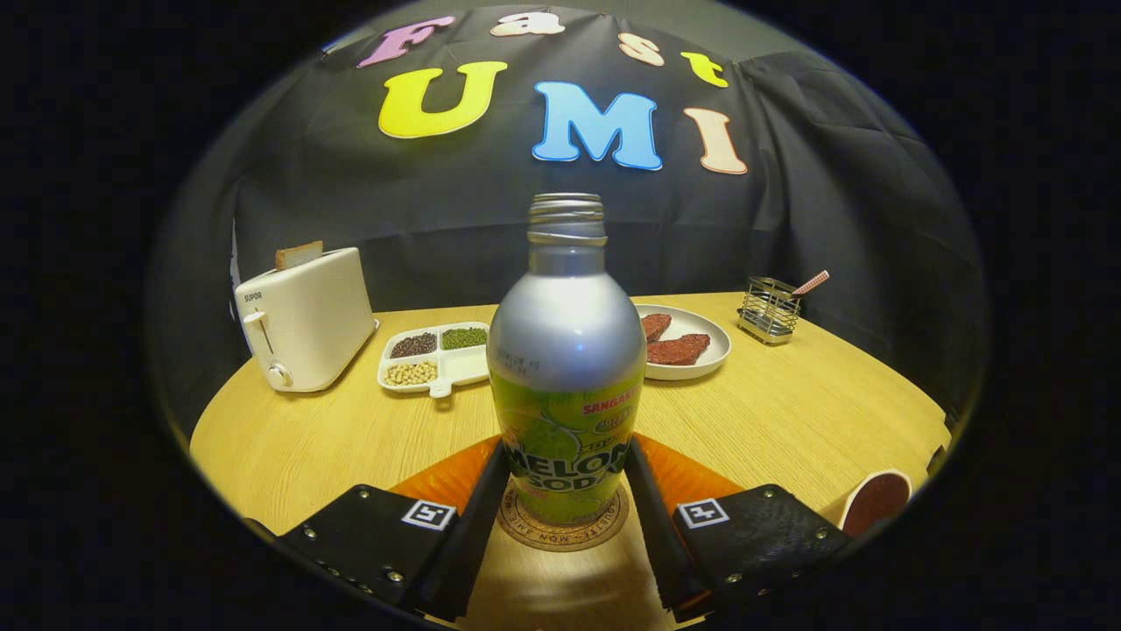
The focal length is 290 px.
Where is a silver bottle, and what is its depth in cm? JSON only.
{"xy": [566, 344], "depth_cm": 8.3}
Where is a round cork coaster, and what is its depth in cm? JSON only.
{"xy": [550, 537], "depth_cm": 11.5}
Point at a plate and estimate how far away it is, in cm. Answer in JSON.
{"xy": [687, 322], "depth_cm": 39.5}
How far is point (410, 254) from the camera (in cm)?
49.4
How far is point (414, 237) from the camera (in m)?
0.484
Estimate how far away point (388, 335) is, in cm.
39.8
